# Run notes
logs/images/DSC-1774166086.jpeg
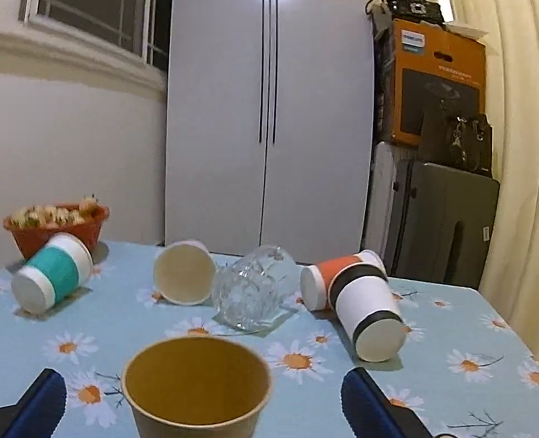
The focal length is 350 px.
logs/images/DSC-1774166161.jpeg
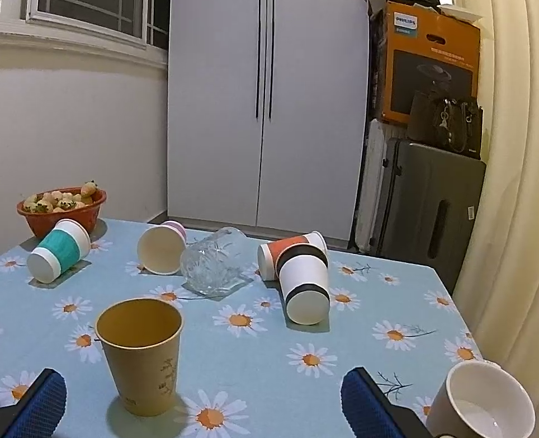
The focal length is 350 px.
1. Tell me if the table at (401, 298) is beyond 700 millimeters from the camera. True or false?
False.
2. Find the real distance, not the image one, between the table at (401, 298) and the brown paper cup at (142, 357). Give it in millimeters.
417 millimeters.
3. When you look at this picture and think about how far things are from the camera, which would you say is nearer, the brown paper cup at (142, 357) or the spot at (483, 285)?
The brown paper cup at (142, 357).
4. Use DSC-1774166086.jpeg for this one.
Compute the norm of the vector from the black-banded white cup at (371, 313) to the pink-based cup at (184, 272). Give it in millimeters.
214 millimeters.
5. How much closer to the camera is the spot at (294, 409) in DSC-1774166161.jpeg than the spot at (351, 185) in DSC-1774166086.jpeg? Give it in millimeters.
1368 millimeters.
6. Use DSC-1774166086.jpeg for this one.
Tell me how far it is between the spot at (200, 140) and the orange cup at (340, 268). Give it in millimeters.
1404 millimeters.
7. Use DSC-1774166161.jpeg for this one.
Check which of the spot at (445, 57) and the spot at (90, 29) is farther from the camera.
The spot at (445, 57).
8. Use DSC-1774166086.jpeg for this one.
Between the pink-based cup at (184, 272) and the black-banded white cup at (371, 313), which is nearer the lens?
The black-banded white cup.
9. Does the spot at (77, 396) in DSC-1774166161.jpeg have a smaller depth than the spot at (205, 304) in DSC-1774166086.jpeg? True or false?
True.
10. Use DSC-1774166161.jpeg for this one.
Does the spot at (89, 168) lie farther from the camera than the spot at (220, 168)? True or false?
False.
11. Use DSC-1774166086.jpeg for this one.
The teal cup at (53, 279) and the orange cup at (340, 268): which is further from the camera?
The orange cup.
